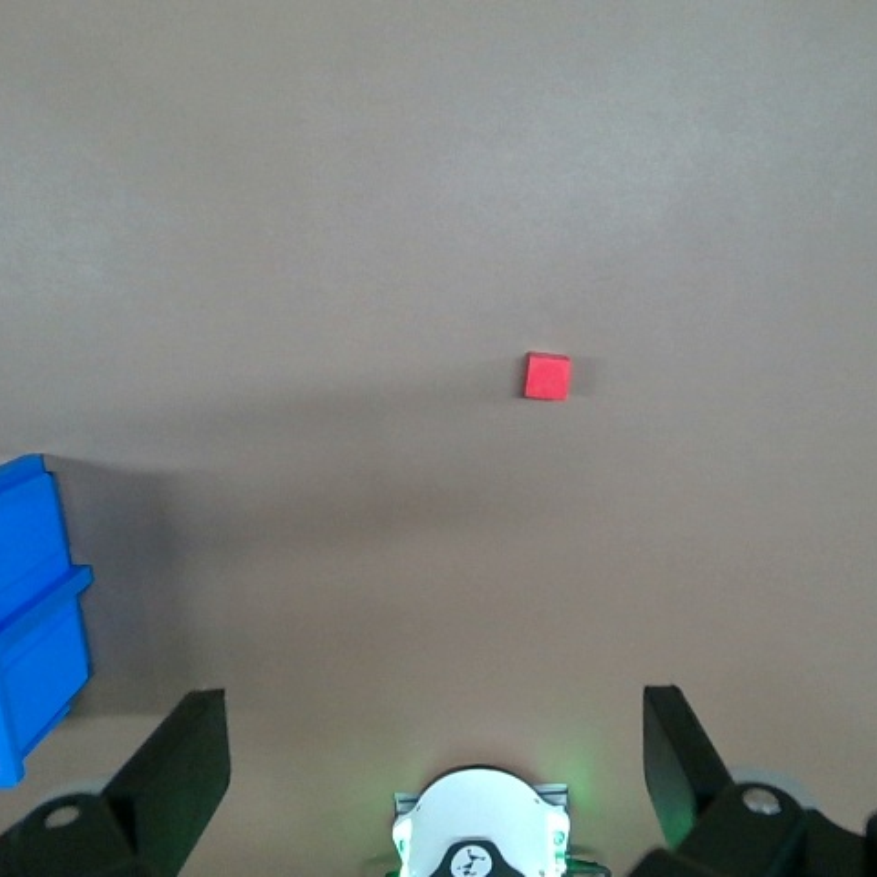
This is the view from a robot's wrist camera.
**Question:** What's the red cube near column 547, row 375's width? Give it in cm.
**Answer:** 4.1

**Question:** Distance of the red cube near column 547, row 375 from the lens? Give it in cm.
**Answer:** 60.8

